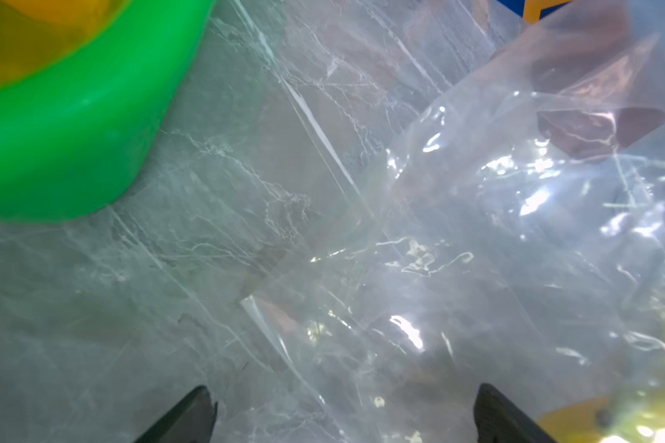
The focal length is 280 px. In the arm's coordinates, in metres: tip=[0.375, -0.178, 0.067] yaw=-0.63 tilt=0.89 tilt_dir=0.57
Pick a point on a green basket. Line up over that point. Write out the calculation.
Green basket: pixel (54, 138)
Going straight down, the gripper lands at: (304, 383)
Error right in the image ≈ -0.076 m
Error up in the image ≈ 0.052 m
Image right, in the arm's axes = (cos(yaw), sin(yaw)) = (cos(-0.63), sin(-0.63)) = (0.808, -0.589)
Image up, in the arm's axes = (-sin(yaw), cos(yaw)) = (0.589, 0.808)
Move = error right * image right + error up * image up = -0.076 * (0.808, -0.589) + 0.052 * (0.589, 0.808) = (-0.031, 0.087) m
New position = tip + move = (0.375, -0.178) + (-0.031, 0.087) = (0.344, -0.091) m
Distance to move = sqrt((-0.031)^2 + 0.087^2) = 0.092 m
Lined up before moving (within 0.02 m)? 0.092 >= 0.02, so no
